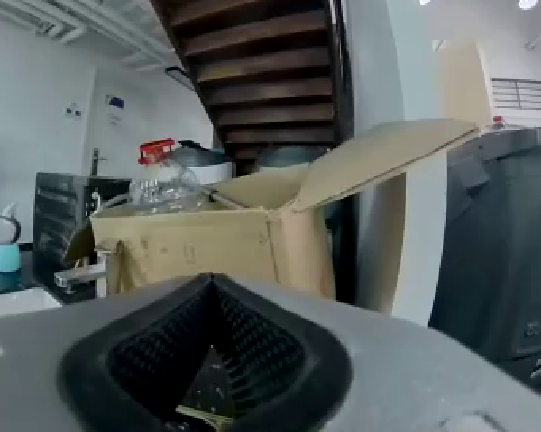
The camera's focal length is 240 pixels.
Q: From this vantage point, how far off is point (110, 21) in metres? Reply in plain English.
A: Roughly 1.4 m from the viewpoint.
Q: From this vantage point, how far off is point (21, 154) in metres? Reply in plain English.
A: Roughly 1.4 m from the viewpoint.
Q: From this vantage point, how far off is point (219, 51) in metres? Reply in plain English.
A: Roughly 1.5 m from the viewpoint.
